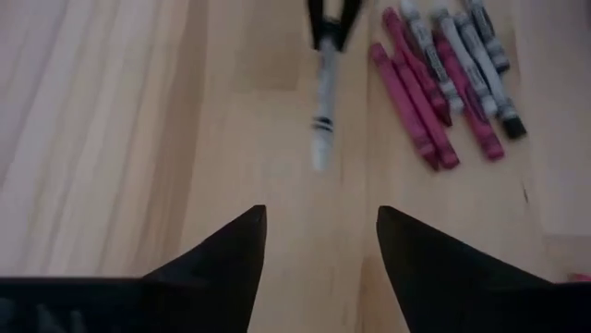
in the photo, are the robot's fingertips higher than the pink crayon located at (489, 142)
no

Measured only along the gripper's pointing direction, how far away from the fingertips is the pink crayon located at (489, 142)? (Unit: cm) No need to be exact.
7

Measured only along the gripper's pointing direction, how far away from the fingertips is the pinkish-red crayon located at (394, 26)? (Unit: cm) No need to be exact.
12

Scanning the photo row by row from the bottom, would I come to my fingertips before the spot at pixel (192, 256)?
no

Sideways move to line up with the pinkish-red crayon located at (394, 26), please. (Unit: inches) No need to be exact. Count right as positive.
2

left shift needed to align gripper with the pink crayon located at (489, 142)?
no

